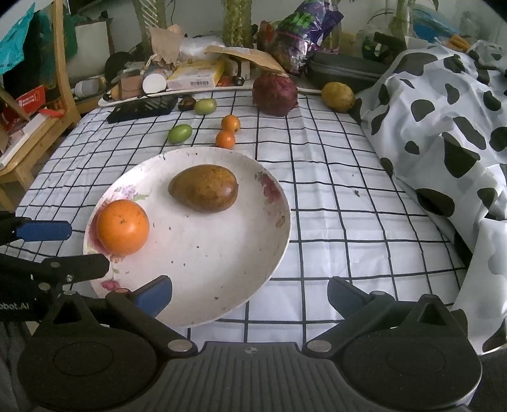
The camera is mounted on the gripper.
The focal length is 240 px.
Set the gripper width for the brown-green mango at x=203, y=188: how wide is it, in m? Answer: It measures about 0.048 meters.
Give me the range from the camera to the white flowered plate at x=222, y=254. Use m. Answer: It's about 0.213 meters away.
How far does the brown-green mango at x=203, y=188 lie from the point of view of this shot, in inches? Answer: I'd say 8.5 inches.
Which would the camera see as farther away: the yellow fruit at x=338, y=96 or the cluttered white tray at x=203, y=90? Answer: Probably the cluttered white tray.
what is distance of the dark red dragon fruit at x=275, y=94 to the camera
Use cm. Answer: Somewhere near 32.9 centimeters.
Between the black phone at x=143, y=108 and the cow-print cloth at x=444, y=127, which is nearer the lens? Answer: The cow-print cloth sits closer.
